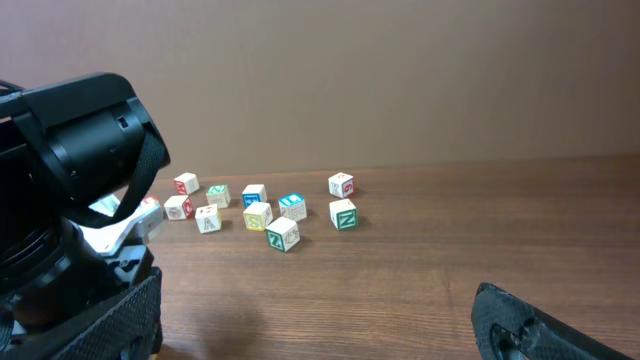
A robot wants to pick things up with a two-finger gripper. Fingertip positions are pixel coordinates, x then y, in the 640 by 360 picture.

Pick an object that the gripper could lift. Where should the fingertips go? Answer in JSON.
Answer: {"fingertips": [[324, 192], [359, 188]]}

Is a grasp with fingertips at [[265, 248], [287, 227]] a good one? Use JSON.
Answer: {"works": true}

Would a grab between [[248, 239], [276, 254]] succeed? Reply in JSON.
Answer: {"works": false, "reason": "slips"}

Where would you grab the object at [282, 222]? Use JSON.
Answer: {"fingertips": [[261, 244], [306, 234]]}

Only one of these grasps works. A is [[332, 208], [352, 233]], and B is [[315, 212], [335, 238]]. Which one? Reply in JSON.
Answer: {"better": "A", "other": "slips"}

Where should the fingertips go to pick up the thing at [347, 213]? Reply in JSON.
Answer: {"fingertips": [[324, 215], [364, 225]]}

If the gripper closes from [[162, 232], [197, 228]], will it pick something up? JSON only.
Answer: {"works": false, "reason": "finger_hits_object"}

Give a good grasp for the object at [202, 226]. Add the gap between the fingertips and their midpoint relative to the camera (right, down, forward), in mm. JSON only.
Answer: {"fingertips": [[187, 228], [234, 220]], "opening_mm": 70, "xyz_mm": [-159, 68, 488]}

